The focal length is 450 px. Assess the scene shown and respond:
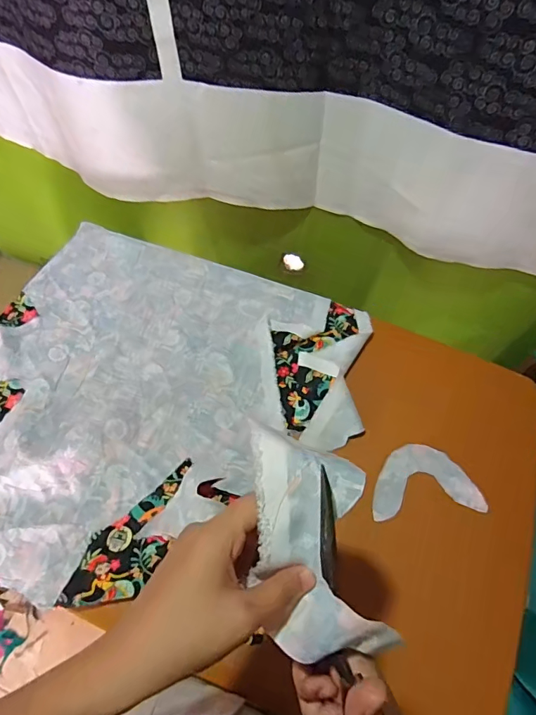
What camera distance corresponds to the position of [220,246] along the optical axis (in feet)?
3.503

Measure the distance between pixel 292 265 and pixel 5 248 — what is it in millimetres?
1007

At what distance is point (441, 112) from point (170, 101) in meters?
0.403

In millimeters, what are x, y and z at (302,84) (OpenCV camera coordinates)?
(49, -393, 651)

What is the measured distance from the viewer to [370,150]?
0.712 metres

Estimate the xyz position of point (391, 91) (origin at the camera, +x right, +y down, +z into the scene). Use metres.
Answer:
(0.172, -0.370, 0.629)

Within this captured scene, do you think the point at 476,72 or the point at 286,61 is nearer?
the point at 476,72

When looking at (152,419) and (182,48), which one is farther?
(182,48)

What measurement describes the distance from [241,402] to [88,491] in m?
0.213

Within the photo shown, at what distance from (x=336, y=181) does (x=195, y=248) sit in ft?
1.438

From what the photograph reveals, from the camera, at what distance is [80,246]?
2.355 feet

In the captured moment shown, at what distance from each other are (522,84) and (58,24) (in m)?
0.611

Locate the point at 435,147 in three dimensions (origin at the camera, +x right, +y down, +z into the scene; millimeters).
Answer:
(240, -301, 649)

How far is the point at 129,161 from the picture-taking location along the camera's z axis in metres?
0.808

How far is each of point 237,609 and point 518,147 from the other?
0.660 metres

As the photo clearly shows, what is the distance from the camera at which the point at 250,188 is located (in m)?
0.846

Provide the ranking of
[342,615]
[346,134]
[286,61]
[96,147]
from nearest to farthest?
[342,615] → [286,61] → [346,134] → [96,147]

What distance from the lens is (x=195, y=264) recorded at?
701 mm

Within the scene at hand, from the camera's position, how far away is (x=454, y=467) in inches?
22.22

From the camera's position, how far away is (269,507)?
0.267 metres

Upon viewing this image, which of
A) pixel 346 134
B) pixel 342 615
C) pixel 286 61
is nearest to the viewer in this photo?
pixel 342 615

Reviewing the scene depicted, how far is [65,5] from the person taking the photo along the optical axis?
59.4 cm

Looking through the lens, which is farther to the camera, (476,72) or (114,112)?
(114,112)
